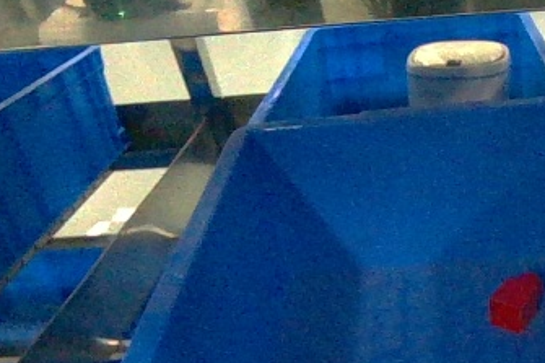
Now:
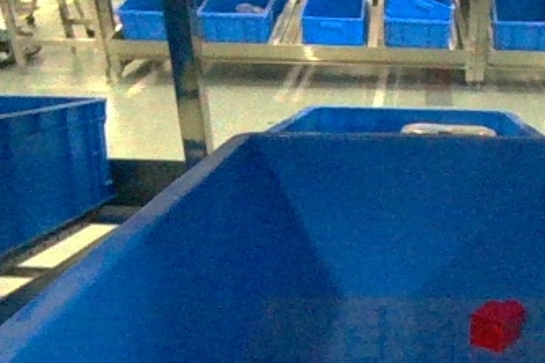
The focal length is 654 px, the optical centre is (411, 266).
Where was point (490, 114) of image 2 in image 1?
[504, 20]
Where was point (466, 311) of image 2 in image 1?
[486, 283]
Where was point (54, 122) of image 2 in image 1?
[53, 92]
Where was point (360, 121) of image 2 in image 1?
[365, 40]
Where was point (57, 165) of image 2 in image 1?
[67, 132]
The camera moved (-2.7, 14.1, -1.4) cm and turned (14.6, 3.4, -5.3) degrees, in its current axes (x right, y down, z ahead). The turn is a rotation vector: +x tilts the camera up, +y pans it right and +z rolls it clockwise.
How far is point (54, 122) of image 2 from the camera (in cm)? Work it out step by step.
In image 1: (53, 92)
Lens distortion: small
Without the rotation = (53, 92) rotated by (-14.6, -3.4, 5.3) degrees = (27, 226)
Disparity in y = 226 - 122 = 104 px
Pixels from centre = 226 - 266 = -40 px
Depth = (focal length * move down - pixels from centre * move ahead) / disparity = (654 * 14.1 - (-40) * (-1.4)) / 104 = (9221.4 - 56) / 104 = 9165.4 / 104 = 88.1 cm
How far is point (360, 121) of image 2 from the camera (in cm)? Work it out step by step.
In image 1: (365, 40)
Lens distortion: small
Without the rotation = (365, 40) rotated by (-14.6, -3.4, 5.3) degrees = (342, 209)
Disparity in y = 209 - 121 = 88 px
Pixels from centre = 209 - 266 = -57 px
Depth = (focal length * move down - pixels from centre * move ahead) / disparity = (654 * 14.1 - (-57) * (-1.4)) / 88 = (9221.4 - 79.8) / 88 = 9141.6 / 88 = 103.9 cm
